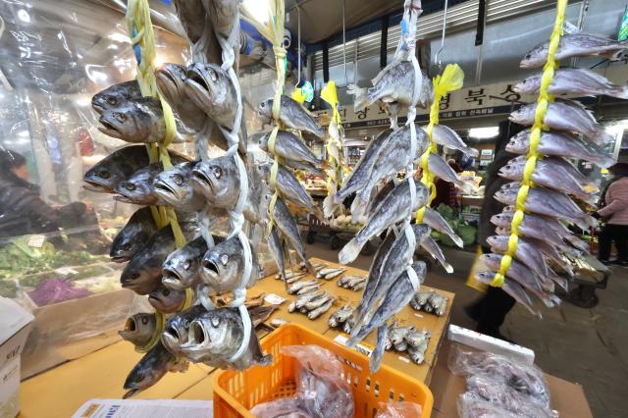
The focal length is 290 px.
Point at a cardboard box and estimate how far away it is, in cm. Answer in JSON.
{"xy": [75, 329], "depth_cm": 79.2}
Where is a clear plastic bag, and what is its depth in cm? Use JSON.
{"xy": [501, 372], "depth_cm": 69.0}
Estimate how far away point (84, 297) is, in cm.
80.9
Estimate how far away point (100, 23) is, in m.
0.992
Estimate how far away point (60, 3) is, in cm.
90.8
